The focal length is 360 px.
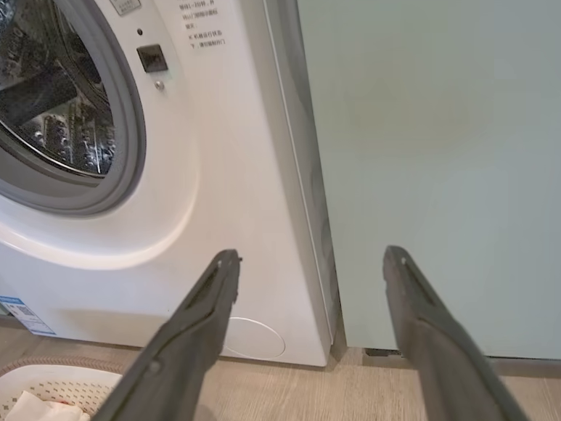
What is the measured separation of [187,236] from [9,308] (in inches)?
19.30

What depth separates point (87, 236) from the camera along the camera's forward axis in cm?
49.6

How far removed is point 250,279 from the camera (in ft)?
1.445

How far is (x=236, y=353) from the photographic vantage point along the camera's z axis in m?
0.565

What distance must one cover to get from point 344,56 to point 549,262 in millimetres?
284

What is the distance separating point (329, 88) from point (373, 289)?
0.240 meters

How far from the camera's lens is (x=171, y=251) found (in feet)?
1.453

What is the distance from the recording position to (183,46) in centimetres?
27.7

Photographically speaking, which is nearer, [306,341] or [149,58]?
[149,58]

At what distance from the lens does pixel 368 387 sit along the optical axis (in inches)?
20.51

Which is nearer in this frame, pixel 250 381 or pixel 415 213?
pixel 415 213

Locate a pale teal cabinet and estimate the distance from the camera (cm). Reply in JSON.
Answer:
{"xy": [533, 157], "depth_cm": 27.0}

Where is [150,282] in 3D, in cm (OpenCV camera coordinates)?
(-17.6, 10.0, 49.8)

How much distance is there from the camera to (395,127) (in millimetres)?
282

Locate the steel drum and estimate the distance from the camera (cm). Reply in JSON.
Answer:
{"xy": [25, 78], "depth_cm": 57.1}

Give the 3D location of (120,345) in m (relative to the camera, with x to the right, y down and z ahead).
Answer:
(-0.295, 0.253, 0.681)

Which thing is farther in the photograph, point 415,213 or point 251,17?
point 415,213

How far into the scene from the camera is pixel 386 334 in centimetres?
45.2

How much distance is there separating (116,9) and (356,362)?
550mm
